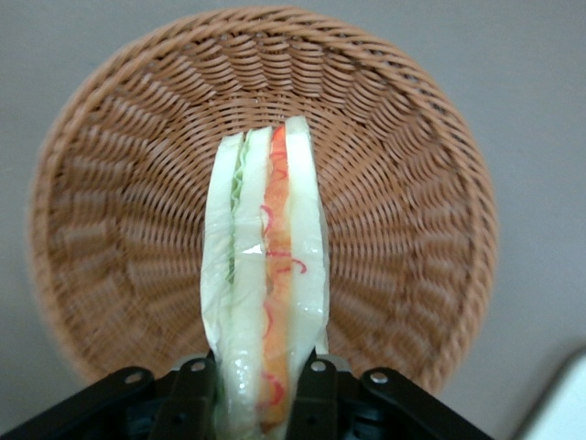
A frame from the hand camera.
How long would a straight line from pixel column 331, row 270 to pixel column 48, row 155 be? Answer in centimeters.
Roughly 19.8 centimeters.
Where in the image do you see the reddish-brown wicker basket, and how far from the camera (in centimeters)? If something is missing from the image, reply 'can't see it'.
column 111, row 203, 25.2 centimeters
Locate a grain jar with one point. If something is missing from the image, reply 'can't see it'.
can't see it
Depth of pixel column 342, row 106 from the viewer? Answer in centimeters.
Roughly 24.3 centimeters.
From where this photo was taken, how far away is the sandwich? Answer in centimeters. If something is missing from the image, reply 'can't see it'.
Roughly 13.8 centimeters.
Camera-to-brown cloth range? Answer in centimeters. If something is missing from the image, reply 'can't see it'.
can't see it
